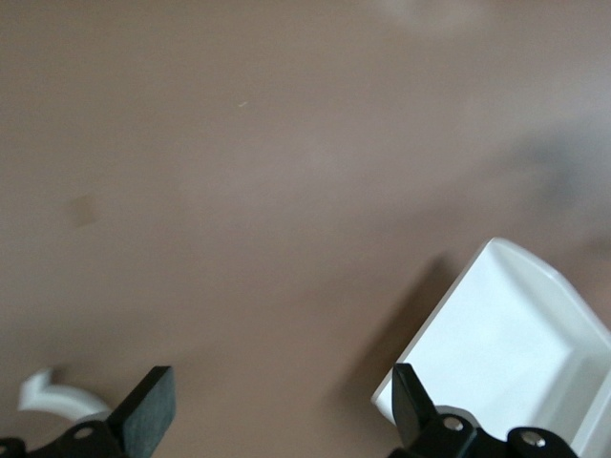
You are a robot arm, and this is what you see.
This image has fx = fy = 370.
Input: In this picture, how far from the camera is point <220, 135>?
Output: About 447 mm.
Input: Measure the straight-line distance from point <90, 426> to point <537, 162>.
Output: About 711 mm.
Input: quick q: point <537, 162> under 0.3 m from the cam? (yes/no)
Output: No.
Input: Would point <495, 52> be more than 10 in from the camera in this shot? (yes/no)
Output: Yes.
